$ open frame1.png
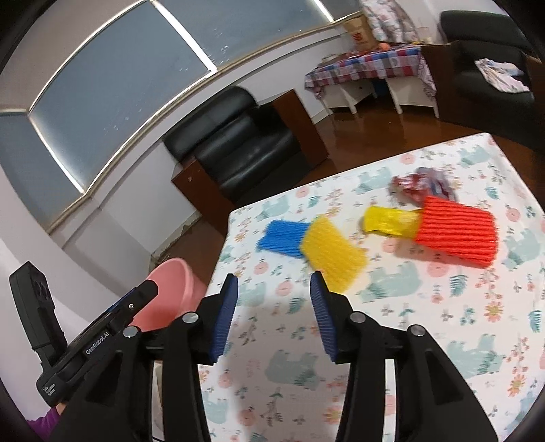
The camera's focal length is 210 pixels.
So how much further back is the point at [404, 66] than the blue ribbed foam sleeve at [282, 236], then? 57.3 cm
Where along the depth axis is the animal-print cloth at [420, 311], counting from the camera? 14.2 cm
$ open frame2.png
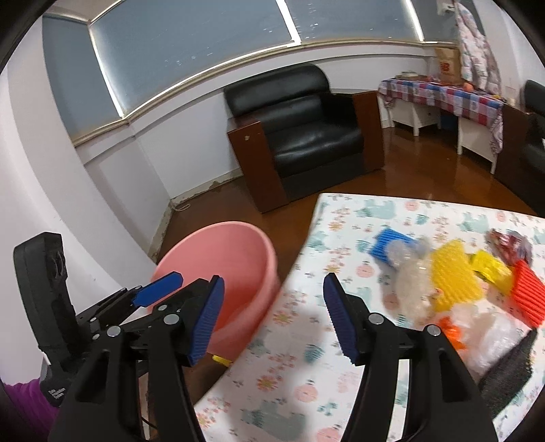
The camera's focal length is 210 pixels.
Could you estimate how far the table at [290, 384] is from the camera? 17.2 cm
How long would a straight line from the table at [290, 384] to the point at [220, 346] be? 10.0 cm
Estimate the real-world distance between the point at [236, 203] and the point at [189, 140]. 72.5 cm
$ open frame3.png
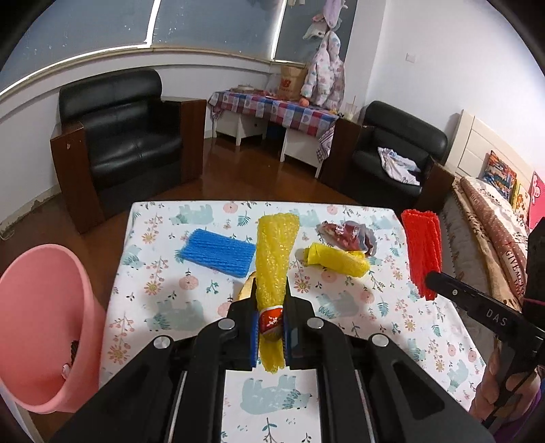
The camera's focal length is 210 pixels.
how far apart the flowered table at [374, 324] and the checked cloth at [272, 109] 172.2 cm
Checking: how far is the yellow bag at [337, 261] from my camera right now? 27.3 cm
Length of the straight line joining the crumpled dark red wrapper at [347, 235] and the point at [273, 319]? 24.7 cm
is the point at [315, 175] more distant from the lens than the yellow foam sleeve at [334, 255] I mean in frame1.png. yes
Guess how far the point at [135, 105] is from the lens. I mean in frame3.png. 102.2 cm
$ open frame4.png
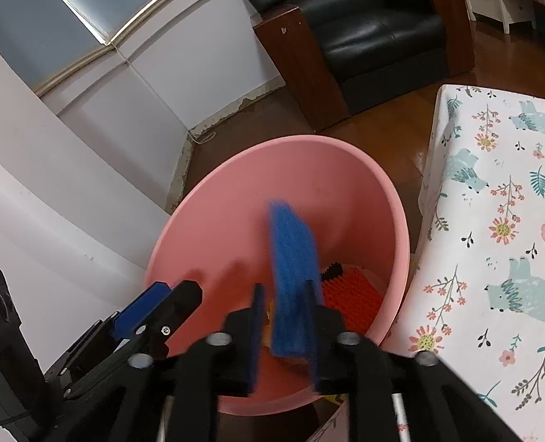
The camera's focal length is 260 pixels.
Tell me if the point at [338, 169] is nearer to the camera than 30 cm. yes
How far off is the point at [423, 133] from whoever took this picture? 80.0 cm
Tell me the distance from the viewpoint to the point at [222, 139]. 154.7 cm
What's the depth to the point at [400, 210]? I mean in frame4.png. 13.2 cm
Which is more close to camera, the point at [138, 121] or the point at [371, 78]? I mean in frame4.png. the point at [371, 78]
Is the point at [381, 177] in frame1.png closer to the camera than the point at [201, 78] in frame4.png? yes
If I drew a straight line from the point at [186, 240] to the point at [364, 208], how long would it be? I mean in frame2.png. 32.3 cm
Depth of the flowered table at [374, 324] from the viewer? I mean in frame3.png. 22.3 cm
